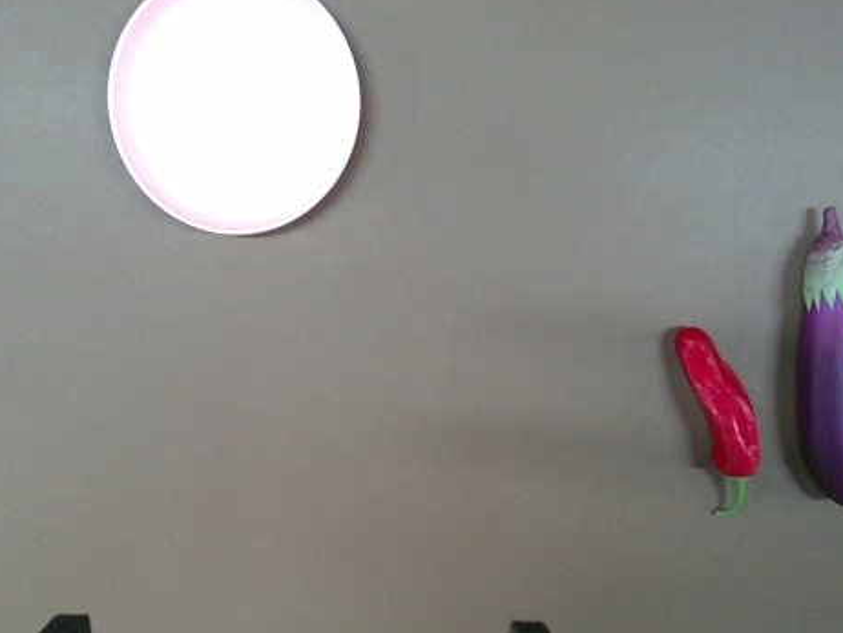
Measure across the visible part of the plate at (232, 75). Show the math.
Actual span ≈ 19.8 cm
Opposite edges: (108, 99), (360, 99)
Span in pixels = 360 − 108 = 252 px
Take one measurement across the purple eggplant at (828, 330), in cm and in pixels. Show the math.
Actual span ≈ 24.4 cm
Opposite edges: (824, 212), (834, 500)
Span in pixels = √((834 − 824)² + (500 − 212)²) = 288 px
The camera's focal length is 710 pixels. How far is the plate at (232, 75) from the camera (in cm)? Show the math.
Distance from the camera = focal length × actual span / span in pixels = 710 × 19.8 / 252 = 55.8 cm
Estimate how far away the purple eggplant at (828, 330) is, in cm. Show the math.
Distance from the camera = focal length × actual span / span in pixels = 710 × 24.4 / 288 = 60.2 cm
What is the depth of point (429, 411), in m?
0.63
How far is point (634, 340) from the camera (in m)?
0.60
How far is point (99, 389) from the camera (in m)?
0.64
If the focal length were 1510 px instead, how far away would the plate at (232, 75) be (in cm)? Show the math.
Distance from the camera = focal length × actual span / span in pixels = 1510 × 19.8 / 252 = 118.6 cm
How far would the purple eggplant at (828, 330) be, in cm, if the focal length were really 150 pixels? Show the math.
Distance from the camera = focal length × actual span / span in pixels = 150 × 24.4 / 288 = 12.7 cm
